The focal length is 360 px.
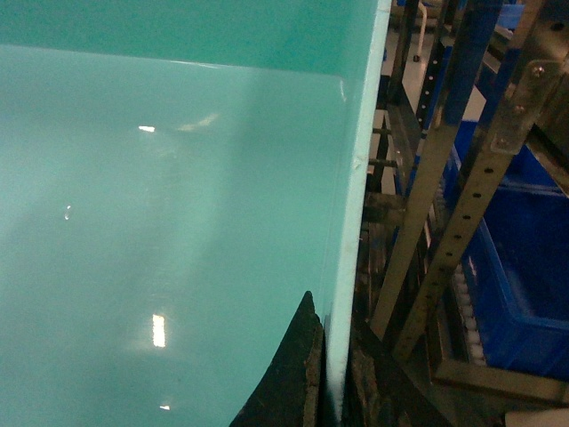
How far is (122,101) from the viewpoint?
8.10 inches

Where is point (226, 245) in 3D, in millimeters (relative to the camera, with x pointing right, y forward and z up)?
(-34, 185, -13)

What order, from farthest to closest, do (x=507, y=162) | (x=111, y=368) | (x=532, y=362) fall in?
(x=532, y=362), (x=507, y=162), (x=111, y=368)

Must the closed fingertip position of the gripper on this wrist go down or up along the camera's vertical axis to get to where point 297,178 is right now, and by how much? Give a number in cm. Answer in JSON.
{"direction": "up", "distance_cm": 4.6}

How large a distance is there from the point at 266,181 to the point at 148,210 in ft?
0.213

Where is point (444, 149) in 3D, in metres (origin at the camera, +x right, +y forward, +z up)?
(0.230, 0.542, 0.108)

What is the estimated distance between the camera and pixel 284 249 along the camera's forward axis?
18.2 centimetres

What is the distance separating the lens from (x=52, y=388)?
6.64 inches

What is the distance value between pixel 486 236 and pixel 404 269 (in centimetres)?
24.0

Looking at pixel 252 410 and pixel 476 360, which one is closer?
pixel 252 410

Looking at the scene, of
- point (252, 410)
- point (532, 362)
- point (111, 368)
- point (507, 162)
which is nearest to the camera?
point (252, 410)

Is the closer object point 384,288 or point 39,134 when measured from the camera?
point 39,134

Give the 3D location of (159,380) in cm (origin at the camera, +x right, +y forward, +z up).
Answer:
(-6.2, 16.7, -7.5)

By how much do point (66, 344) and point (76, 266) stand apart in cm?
3.8

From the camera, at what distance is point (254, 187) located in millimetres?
193

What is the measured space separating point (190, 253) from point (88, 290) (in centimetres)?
5.5

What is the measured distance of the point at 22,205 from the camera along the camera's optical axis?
0.195m

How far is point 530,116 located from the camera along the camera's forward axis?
0.459 meters

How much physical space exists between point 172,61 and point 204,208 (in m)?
0.091

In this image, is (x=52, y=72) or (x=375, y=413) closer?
(x=375, y=413)

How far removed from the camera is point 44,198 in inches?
7.69

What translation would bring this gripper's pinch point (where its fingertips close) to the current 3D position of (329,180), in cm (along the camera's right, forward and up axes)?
(1.1, 8.9, 4.4)

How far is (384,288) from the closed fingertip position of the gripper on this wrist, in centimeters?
74.5

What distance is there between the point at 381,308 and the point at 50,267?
0.765 metres

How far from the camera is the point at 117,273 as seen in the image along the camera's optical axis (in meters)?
0.184

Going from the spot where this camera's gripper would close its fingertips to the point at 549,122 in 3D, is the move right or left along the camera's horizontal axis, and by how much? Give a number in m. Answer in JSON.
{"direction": "right", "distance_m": 0.323}

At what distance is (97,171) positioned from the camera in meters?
0.199
